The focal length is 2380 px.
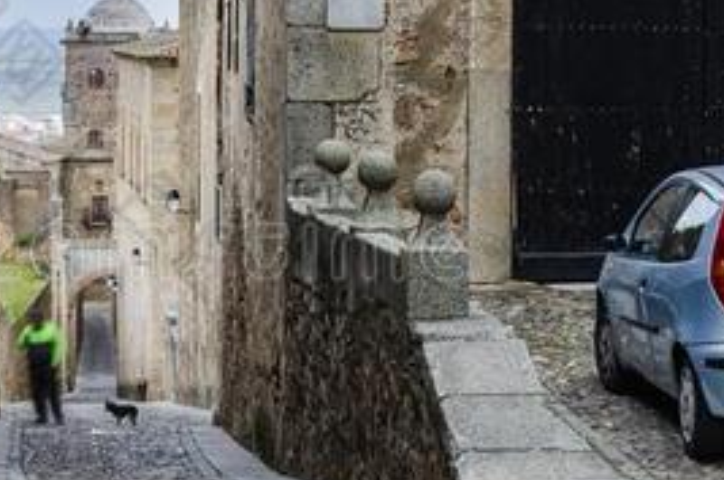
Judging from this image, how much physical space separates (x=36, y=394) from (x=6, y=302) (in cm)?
4531

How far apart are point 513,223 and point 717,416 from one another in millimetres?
5323

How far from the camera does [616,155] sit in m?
16.7

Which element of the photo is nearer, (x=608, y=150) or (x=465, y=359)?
(x=465, y=359)

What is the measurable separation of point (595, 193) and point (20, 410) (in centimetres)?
1671

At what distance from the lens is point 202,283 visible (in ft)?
84.4

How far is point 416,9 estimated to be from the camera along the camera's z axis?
16123mm

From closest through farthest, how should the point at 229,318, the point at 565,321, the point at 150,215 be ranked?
the point at 565,321
the point at 229,318
the point at 150,215

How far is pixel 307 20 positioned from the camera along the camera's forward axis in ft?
51.6

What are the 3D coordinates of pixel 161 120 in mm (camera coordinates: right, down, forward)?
(-3800, -2264, 45042)

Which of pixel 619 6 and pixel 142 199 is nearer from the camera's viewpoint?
pixel 619 6

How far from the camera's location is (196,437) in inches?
810

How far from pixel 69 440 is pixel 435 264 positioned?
11.0 meters

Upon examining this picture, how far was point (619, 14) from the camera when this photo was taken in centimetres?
1657

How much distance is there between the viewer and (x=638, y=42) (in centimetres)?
1659

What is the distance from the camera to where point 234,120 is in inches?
806

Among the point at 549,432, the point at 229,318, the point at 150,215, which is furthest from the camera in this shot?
the point at 150,215

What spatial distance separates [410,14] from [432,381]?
5622 millimetres

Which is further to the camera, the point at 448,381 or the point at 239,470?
the point at 239,470

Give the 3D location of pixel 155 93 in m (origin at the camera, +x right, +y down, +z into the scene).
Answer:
(-3.95, -2.81, 45.62)

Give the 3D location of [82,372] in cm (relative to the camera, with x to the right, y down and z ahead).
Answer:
(-874, 417, 7428)

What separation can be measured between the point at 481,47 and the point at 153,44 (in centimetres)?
2916

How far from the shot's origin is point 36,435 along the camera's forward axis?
23079 mm
